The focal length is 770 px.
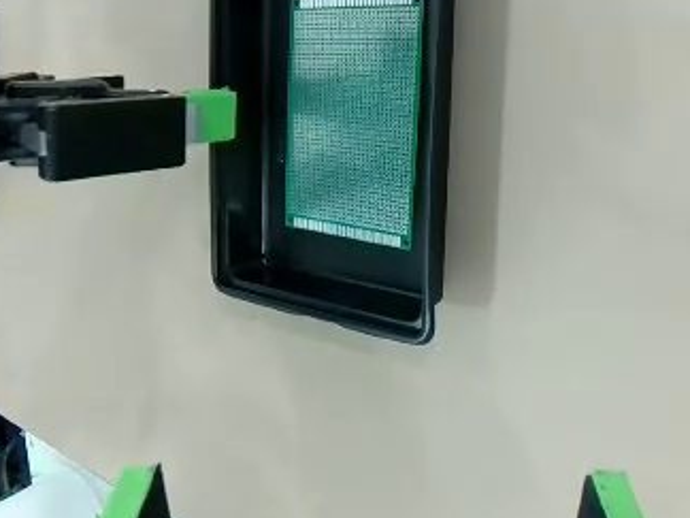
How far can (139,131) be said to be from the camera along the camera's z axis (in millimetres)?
278

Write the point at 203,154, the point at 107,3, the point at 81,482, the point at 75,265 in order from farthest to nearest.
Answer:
the point at 81,482 → the point at 75,265 → the point at 107,3 → the point at 203,154

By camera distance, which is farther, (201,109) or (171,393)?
(171,393)

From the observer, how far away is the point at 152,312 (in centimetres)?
49.5

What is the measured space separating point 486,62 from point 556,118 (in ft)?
0.134

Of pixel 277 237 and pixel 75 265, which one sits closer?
pixel 277 237

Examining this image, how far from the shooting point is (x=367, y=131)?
364 mm

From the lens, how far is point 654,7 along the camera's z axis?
27.1cm

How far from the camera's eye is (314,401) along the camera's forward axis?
417mm

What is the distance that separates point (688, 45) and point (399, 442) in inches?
9.35

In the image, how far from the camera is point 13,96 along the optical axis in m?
0.278

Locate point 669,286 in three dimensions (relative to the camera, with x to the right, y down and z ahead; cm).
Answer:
(13.0, 1.1, 28.6)

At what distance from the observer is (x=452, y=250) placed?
0.347m

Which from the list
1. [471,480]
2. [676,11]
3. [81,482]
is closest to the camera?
[676,11]

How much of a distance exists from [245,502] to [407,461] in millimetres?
139

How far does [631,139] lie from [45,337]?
0.489 m

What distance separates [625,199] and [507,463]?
0.450 ft

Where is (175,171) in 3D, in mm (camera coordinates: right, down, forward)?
(-104, -54, 458)

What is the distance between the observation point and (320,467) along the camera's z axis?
0.423m

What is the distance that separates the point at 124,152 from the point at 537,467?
22.8 centimetres

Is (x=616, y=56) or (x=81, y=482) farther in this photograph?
(x=81, y=482)

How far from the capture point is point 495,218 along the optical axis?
331mm

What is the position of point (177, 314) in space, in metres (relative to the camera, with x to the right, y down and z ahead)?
(-0.107, 0.035, 0.478)
